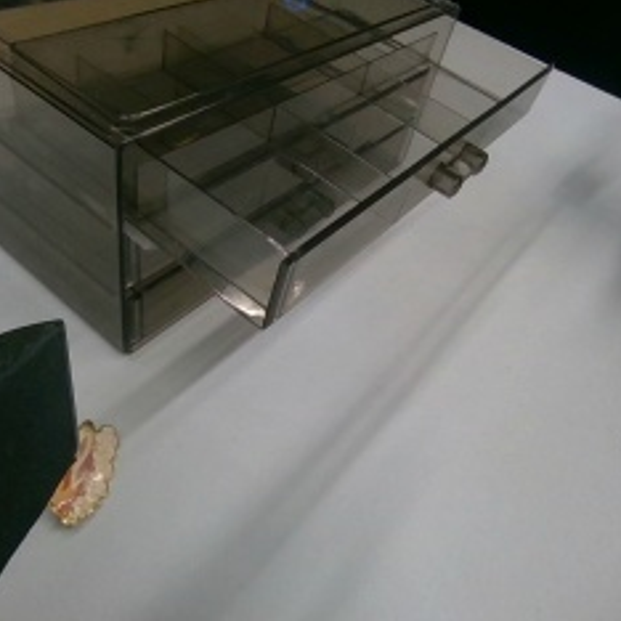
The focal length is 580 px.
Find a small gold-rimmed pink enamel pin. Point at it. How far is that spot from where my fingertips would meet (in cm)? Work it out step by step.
Where the fingertips would meet: at (351, 341), depth ≈ 11.4 cm
Small gold-rimmed pink enamel pin: at (86, 484), depth ≈ 20.3 cm
Forward = object depth - fingertip depth = 20.3 - 11.4 = 8.9 cm
Right of the fingertips ≈ -8.6 cm
Down from the fingertips ≈ 5.7 cm
Straight-line distance = √(forward² + right² + down²) = √(8.9² + (-8.6)² + 5.7²) = 13.6 cm
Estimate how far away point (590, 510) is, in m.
0.243
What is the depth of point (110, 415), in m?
0.227
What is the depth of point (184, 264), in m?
0.190
